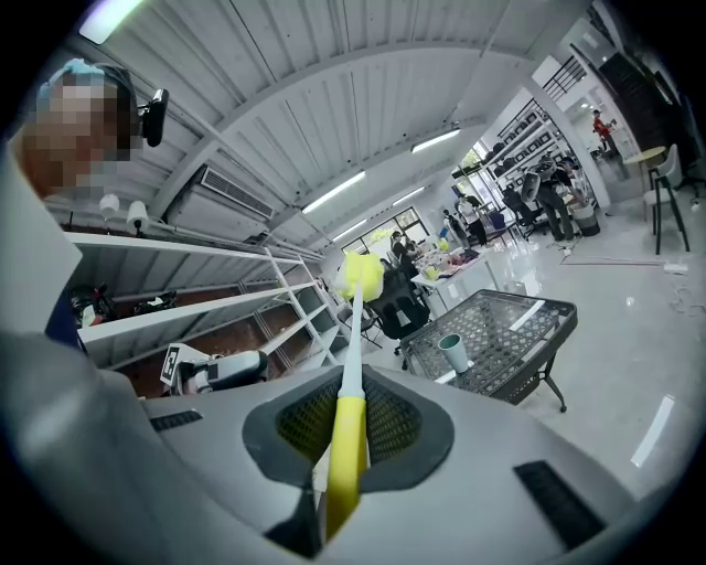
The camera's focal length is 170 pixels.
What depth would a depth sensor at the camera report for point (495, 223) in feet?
9.7 feet
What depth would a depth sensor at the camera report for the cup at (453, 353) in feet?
1.5 feet
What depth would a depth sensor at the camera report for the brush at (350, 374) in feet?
0.3 feet
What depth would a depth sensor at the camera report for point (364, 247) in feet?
15.8 feet
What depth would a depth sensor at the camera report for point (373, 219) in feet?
15.7 feet
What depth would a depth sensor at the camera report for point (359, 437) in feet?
0.2 feet
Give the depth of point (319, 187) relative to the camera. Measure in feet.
8.6 feet
